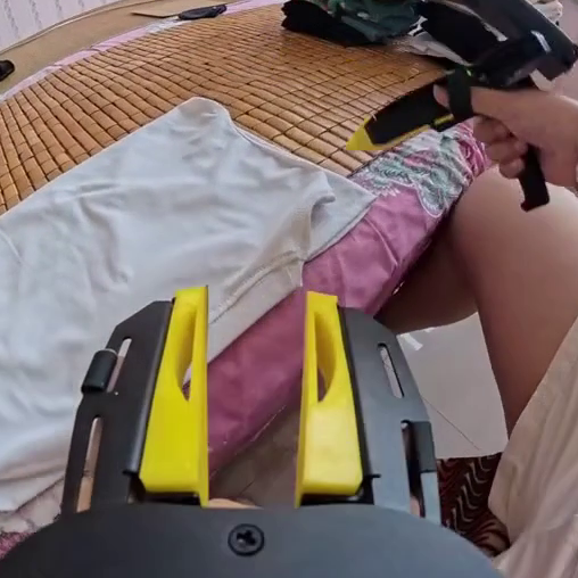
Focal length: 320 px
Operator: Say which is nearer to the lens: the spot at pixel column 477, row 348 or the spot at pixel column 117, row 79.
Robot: The spot at pixel column 117, row 79
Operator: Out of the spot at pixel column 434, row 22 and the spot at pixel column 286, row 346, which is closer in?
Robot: The spot at pixel column 286, row 346
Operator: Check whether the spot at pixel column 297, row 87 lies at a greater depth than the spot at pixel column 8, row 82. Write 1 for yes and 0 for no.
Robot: 0
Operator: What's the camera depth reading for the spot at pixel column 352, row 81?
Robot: About 25.1 inches
